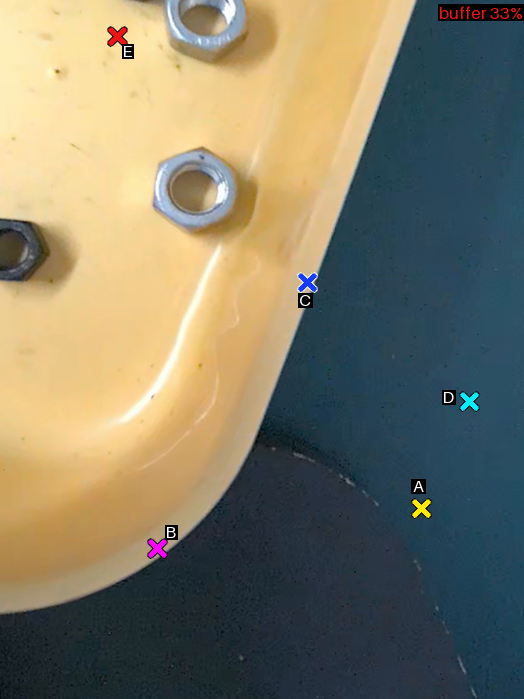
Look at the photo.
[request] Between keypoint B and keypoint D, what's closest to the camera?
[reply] Closer: keypoint B
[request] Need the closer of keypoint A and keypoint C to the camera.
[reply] Looks like keypoint C.
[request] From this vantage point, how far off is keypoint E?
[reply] Depth: 18.3 centimeters.
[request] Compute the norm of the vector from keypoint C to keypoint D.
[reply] I'd say 11.3 centimeters.
